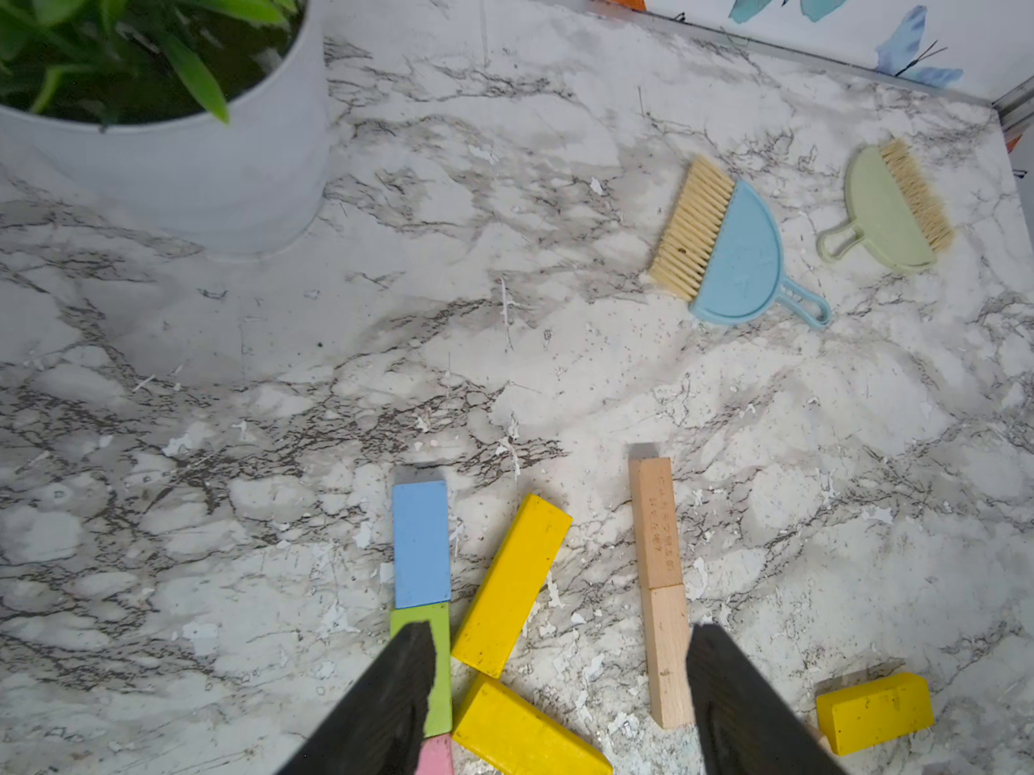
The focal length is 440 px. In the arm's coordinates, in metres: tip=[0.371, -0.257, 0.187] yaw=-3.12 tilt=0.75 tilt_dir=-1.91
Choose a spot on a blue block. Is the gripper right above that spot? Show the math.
Blue block: at (421, 543)
Spot straight below the gripper: (465, 553)
Error right in the picture ≈ -0.025 m
Error up in the picture ≈ 0.007 m
Picture right, in the arm's axes = (cos(yaw), sin(yaw)) = (cos(-3.12), sin(-3.12)) = (-1.000, -0.022)
Picture up, in the arm's axes = (-sin(yaw), cos(yaw)) = (0.022, -1.000)
Move = error right · picture right + error up · picture up = -0.025 · (-1.000, -0.022) + 0.007 · (0.022, -1.000) = (0.025, -0.006) m
Target = tip + move = (0.371, -0.257) + (0.025, -0.006) = (0.396, -0.263) m
Distance to move = √(0.025² + (-0.006)²) = 0.026 m
Lined up (within 0.02 m)? 0.026 ≥ 0.02, so no
